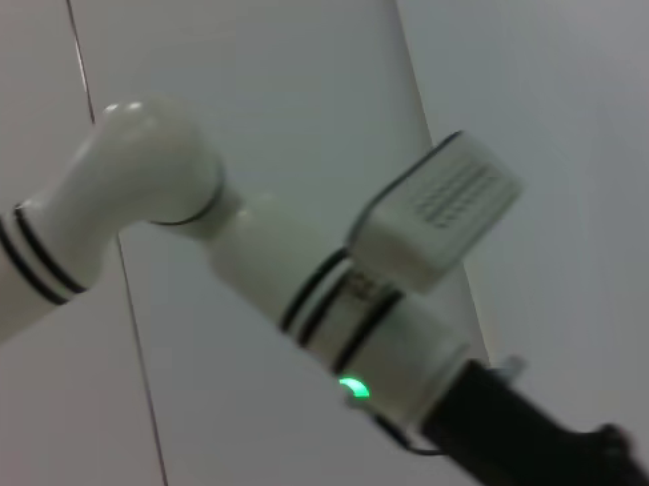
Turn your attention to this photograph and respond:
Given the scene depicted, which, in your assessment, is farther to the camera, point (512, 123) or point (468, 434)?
point (512, 123)

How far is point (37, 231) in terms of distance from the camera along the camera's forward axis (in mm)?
436

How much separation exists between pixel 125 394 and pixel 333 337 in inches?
17.04

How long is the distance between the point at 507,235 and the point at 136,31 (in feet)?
1.51

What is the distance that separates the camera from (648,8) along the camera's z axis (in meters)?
0.67

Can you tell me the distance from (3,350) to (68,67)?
300 mm

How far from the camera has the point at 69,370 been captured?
2.615ft

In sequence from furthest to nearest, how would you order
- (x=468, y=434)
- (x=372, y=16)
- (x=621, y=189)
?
(x=372, y=16) → (x=621, y=189) → (x=468, y=434)

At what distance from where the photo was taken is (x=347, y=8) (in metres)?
0.98

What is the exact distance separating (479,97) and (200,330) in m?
0.40

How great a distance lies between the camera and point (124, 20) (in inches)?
34.80

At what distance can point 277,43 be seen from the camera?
93.8 centimetres

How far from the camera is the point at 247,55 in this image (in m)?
0.92

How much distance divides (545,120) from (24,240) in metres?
0.54

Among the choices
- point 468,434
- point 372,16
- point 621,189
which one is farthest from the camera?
point 372,16

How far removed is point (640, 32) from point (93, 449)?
2.055 feet

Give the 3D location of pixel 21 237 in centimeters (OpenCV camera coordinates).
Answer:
(-16.2, -0.3, 43.7)

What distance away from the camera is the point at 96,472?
0.79 meters

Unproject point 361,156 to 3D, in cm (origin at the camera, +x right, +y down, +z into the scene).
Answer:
(4.4, -10.2, 94.7)

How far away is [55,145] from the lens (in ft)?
2.74

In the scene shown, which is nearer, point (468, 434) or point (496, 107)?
point (468, 434)

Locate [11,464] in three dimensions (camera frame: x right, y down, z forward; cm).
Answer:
(-29.3, 20.7, 76.4)
